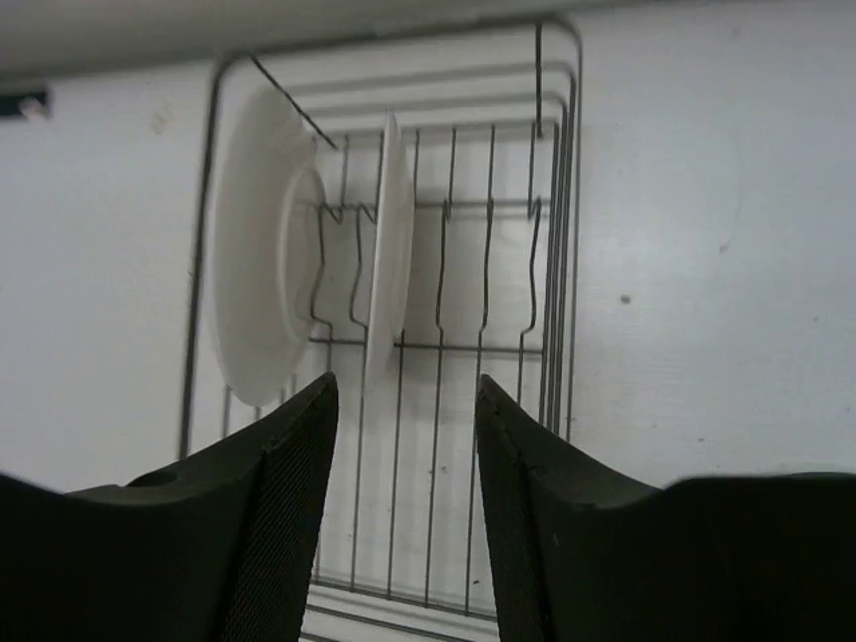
Q: Please say whether the plain white plate @ (262, 246) lies to the right of the robot's hand.
A: No.
Q: Quick sanity check: is the rack @ (488, 127) closer than 200 millimeters to the end effector tips?
A: No.
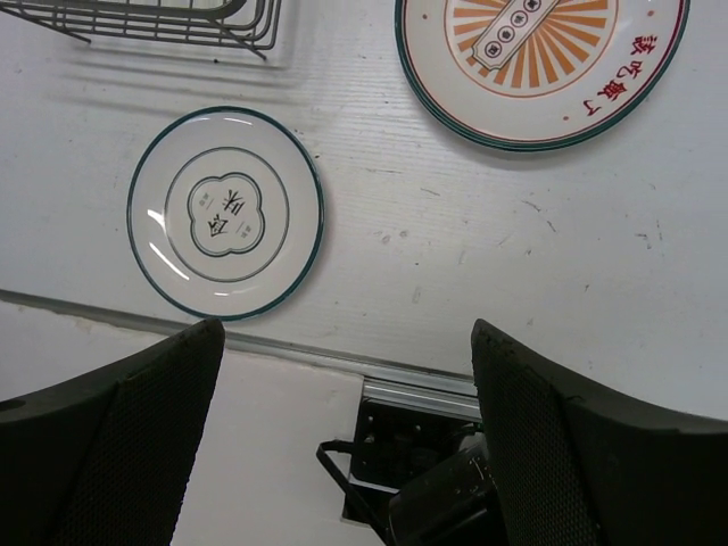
Q: Please say whether the plain white plate @ (225, 209) lies to the right of the robot's hand.
A: No.
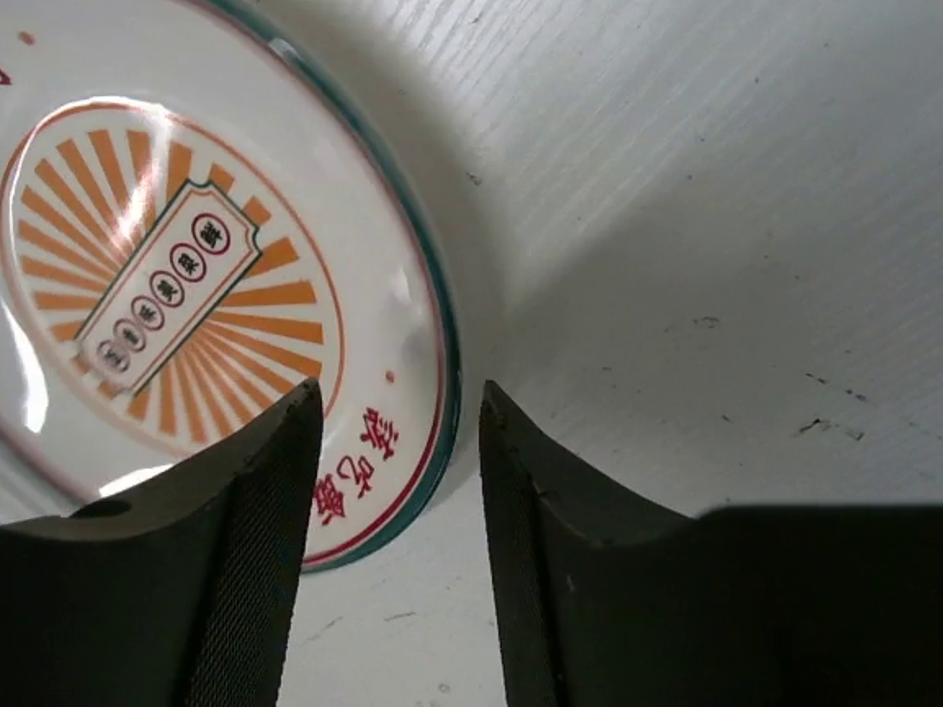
Q: Please say whether the orange-patterned plate @ (159, 229) lies to the right of the robot's hand.
A: No.
